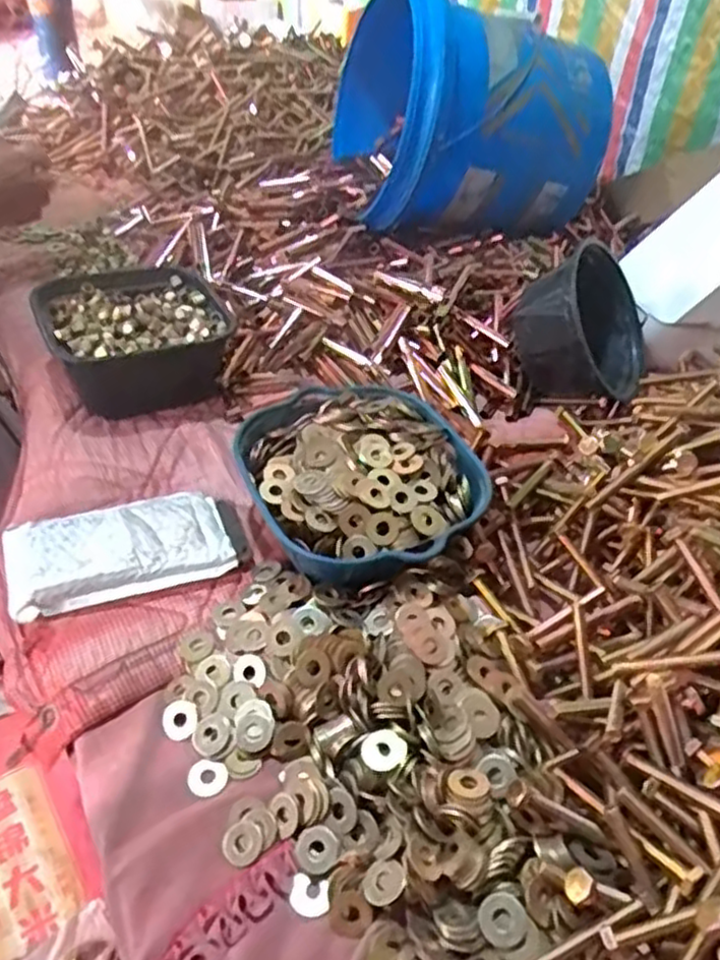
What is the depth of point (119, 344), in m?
0.696
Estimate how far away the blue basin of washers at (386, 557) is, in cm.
60.5
